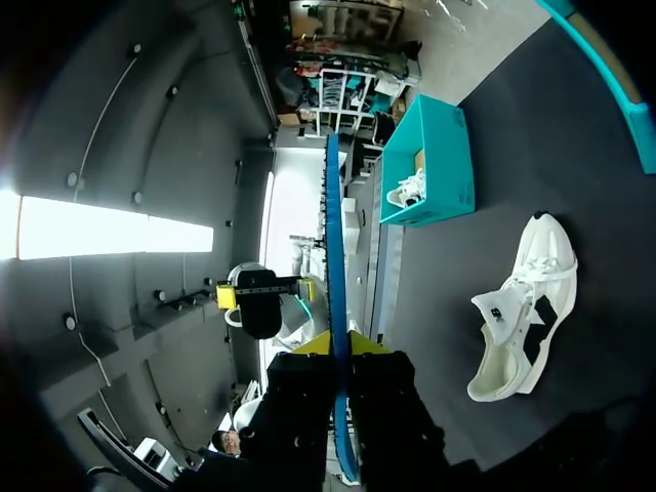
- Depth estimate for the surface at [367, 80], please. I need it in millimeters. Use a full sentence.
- The surface at [367, 80] has a depth from the camera of 2519 mm.
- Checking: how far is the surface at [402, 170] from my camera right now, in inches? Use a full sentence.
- In this image, the depth of the surface at [402, 170] is roughly 30.6 in.
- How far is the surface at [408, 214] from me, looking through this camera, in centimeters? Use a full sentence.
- The surface at [408, 214] appears at a camera distance of 56.5 cm.
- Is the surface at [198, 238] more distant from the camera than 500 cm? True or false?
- false
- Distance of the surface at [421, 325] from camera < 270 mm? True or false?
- false
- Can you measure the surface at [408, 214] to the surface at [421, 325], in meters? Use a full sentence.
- Measured point to point, the surface at [408, 214] and the surface at [421, 325] are 0.368 m apart.
